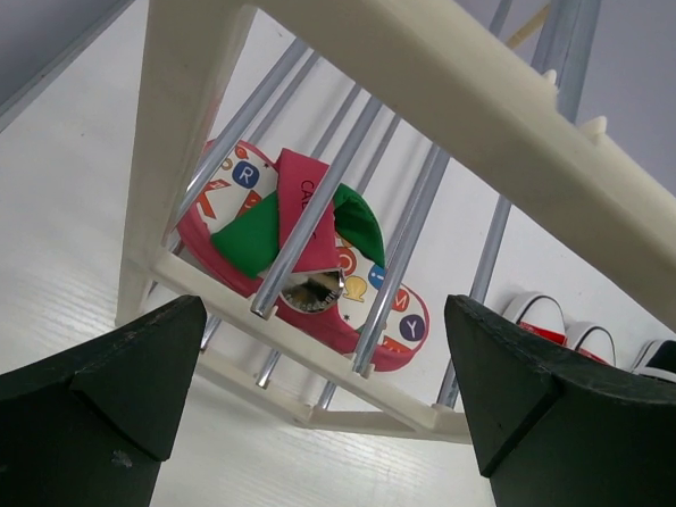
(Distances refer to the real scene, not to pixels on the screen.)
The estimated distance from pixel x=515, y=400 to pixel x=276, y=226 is 24.9 cm.
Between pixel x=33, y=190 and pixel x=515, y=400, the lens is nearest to pixel x=515, y=400.
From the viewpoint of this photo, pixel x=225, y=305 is 20.0 cm away.
